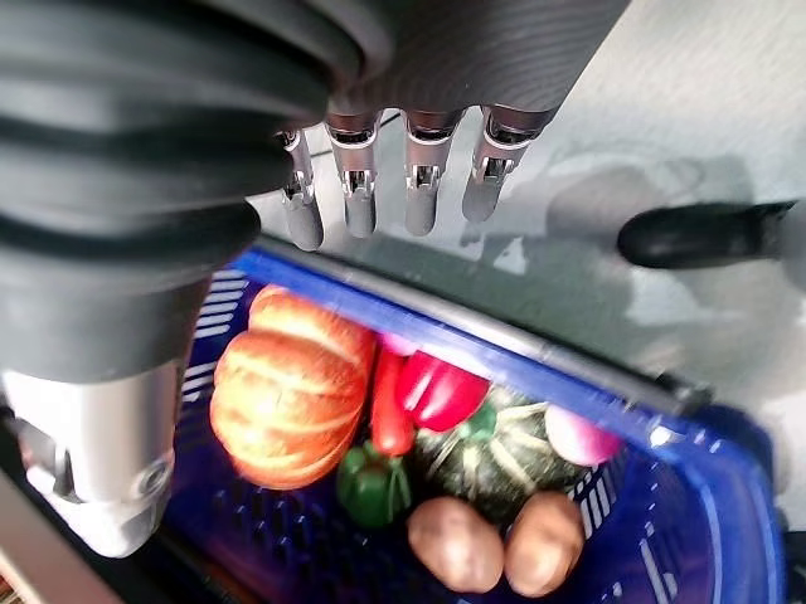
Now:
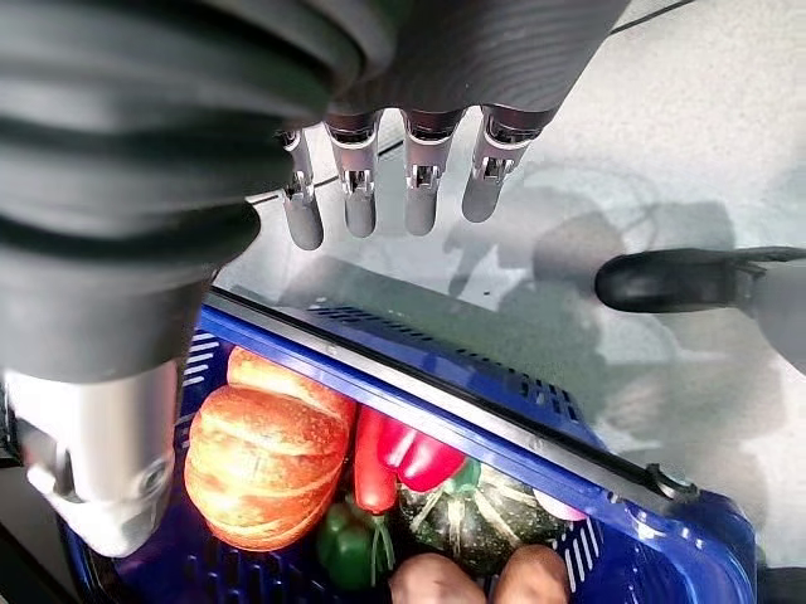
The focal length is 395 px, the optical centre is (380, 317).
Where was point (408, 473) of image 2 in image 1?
[425, 415]
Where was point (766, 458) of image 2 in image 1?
[793, 419]
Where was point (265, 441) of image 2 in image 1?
[286, 377]
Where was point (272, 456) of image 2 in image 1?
[293, 391]
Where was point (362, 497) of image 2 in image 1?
[380, 441]
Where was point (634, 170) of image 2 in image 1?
[660, 122]
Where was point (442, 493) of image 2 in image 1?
[458, 440]
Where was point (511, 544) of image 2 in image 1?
[527, 490]
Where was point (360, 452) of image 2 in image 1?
[378, 399]
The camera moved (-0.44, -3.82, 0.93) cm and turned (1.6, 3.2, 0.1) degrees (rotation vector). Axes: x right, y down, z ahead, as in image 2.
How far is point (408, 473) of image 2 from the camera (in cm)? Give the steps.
In image 1: (425, 415)
Lens distortion: small
With the camera's turn undone = (425, 415) rotated by (-1.6, -3.2, -0.1) degrees = (403, 426)
Parallax in y = 426 - 473 = -47 px
Pixels from centre = 426 - 317 = 109 px
Depth = (focal length × move down - pixels from centre × move ahead) / parallax = (395 × (-3.82) - 109 × 0.93) / (-47) = (-1508.9 - 101.37) / (-47) = -1610.27 / (-47) = 34.3 cm
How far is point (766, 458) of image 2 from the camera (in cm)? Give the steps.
In image 1: (793, 419)
Lens distortion: too large to triangulate
Depth ≈ 45.5 cm
